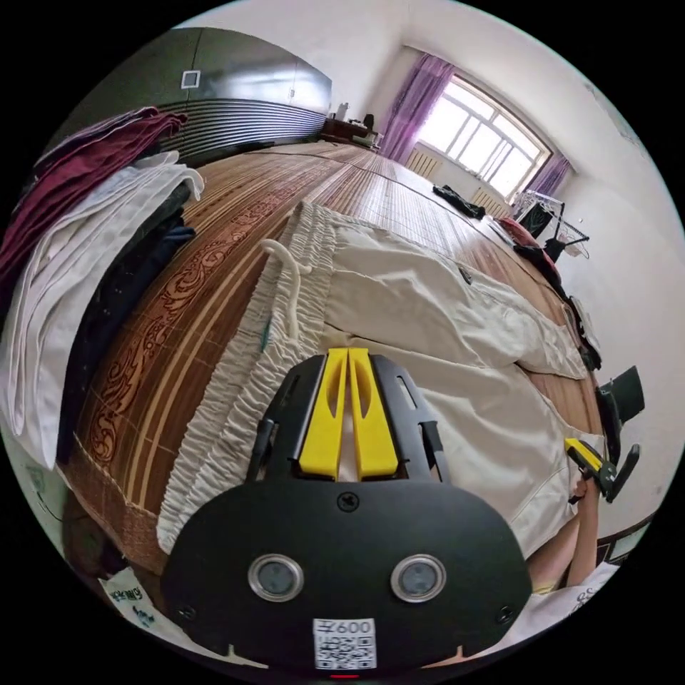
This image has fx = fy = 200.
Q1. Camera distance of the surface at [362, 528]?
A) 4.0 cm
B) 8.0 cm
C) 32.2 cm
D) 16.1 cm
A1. A

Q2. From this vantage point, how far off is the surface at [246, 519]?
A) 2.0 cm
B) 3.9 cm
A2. B

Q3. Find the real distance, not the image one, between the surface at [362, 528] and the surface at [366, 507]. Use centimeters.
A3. 0.6 cm

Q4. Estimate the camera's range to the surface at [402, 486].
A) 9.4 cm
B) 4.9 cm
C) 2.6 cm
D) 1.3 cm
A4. B

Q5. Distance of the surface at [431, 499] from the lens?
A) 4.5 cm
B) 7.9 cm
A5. A

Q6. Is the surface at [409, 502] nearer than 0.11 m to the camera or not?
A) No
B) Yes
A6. B

